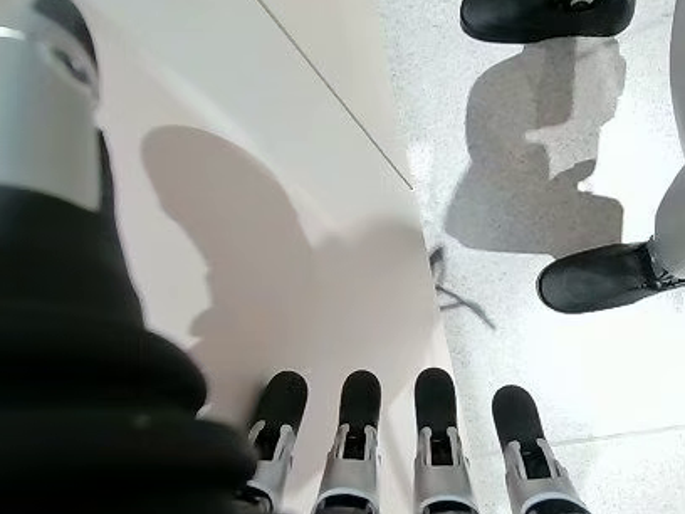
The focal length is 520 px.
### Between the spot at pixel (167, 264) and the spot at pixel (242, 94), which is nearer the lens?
the spot at pixel (167, 264)

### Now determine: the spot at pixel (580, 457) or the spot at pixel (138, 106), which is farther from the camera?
the spot at pixel (580, 457)

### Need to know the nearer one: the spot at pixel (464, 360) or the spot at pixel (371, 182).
the spot at pixel (371, 182)

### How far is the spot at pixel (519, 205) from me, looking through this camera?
around 58.8cm

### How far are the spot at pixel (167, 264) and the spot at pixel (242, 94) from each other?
around 9.0cm

